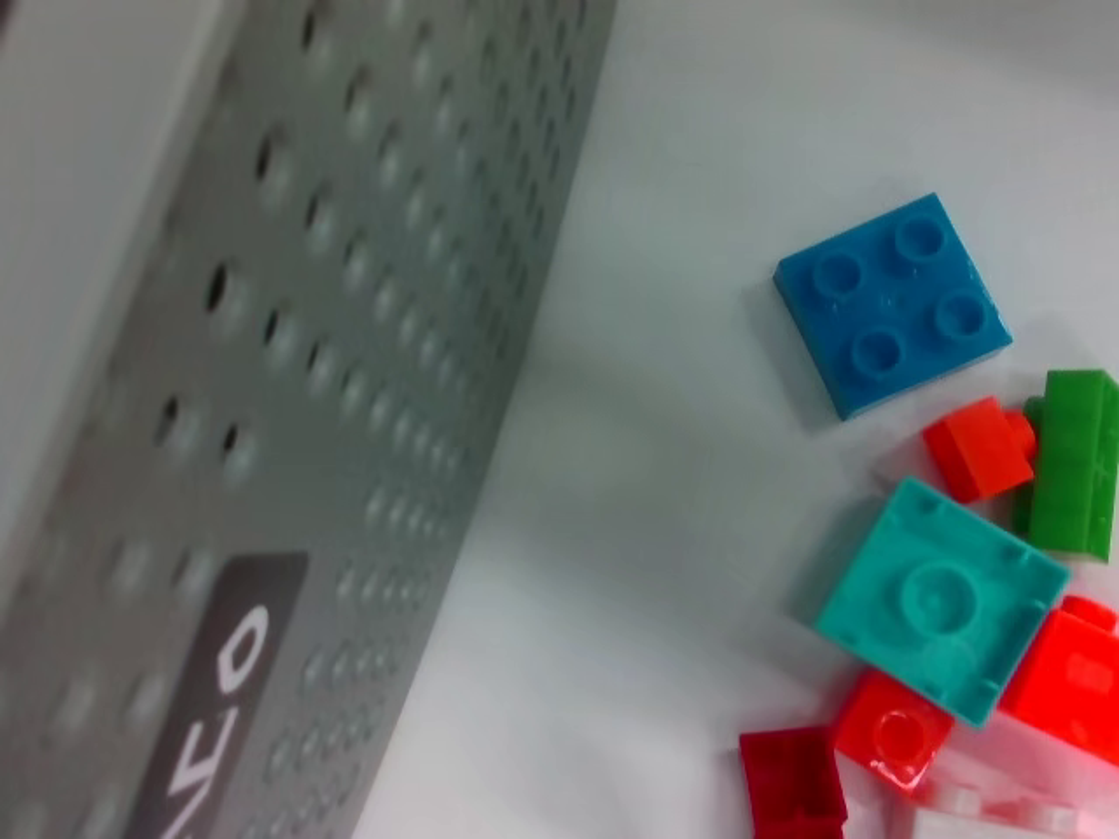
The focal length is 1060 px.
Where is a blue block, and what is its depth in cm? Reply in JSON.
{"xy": [892, 301], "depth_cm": 19.0}
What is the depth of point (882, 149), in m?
0.204
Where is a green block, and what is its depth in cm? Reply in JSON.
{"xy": [1072, 464], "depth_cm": 18.0}
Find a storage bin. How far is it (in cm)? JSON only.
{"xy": [315, 348], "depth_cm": 9.4}
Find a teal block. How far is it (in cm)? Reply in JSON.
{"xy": [939, 600], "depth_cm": 18.3}
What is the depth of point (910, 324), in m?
0.189
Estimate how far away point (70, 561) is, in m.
0.066
